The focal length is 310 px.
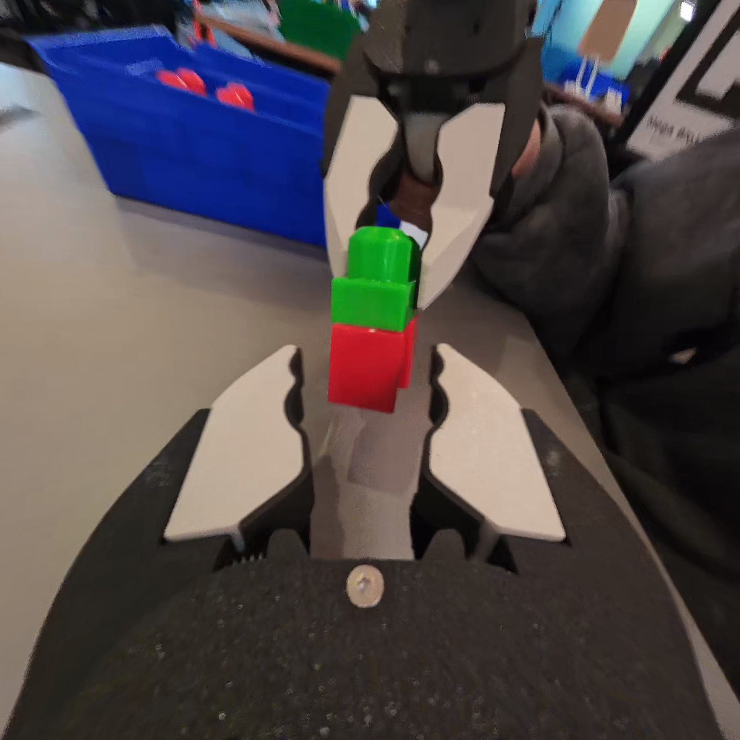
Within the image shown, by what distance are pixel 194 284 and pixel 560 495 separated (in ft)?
0.923

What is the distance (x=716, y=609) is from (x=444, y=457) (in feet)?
1.041

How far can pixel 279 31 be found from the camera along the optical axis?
1.241 metres

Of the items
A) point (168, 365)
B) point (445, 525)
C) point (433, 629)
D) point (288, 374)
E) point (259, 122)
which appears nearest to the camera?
point (433, 629)

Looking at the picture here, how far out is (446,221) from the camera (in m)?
0.137

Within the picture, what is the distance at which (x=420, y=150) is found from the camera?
0.552ft

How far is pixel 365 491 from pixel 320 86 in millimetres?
465

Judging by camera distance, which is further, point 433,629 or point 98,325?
point 98,325

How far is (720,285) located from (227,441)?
371 millimetres

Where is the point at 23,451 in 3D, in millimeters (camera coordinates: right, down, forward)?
(-171, 40, 153)

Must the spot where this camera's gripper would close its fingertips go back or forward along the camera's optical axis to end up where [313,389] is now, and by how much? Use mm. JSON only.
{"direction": "forward", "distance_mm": 75}

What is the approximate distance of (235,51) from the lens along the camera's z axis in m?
2.975

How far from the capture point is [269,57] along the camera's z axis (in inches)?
50.26

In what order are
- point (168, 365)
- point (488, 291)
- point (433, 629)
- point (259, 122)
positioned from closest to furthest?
point (433, 629)
point (168, 365)
point (259, 122)
point (488, 291)

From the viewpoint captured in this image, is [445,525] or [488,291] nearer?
[445,525]

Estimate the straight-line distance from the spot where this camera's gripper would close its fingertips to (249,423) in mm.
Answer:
70

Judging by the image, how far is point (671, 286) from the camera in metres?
0.270

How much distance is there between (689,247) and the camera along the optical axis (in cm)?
26.0

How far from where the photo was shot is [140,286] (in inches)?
9.43

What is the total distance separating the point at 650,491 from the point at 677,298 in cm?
17.2

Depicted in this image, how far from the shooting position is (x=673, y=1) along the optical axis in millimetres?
3110

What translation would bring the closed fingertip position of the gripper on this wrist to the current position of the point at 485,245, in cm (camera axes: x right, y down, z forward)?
(10.7, -10.4, 14.0)

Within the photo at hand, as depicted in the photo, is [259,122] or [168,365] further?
[259,122]

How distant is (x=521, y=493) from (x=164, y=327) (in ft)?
0.797

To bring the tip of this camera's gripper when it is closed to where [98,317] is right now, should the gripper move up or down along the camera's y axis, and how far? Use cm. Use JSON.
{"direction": "up", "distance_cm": 2.6}

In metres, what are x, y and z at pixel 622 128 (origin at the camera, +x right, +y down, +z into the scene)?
(0.441, -0.422, 0.542)

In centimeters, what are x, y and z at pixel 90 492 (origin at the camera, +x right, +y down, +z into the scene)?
(-13.4, 5.9, 14.9)
